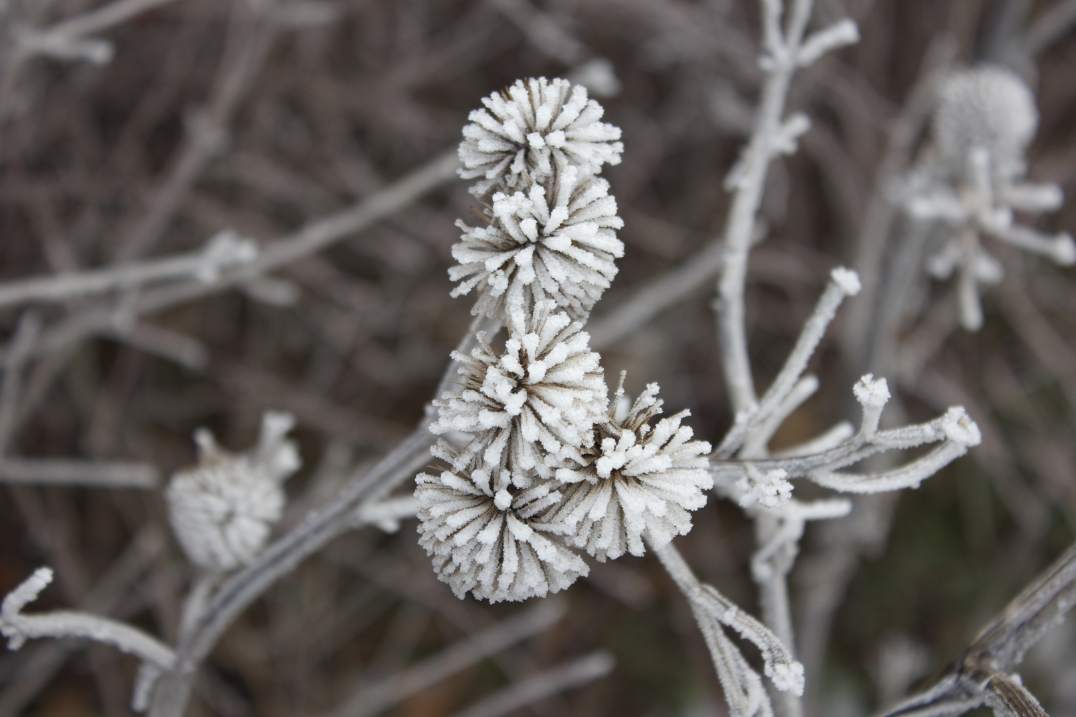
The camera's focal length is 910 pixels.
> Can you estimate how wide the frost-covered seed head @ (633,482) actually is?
1.5 cm wide.
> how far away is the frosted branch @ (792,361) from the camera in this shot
Around 9.1 cm.
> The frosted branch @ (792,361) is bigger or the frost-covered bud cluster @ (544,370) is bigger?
The frost-covered bud cluster is physically larger.
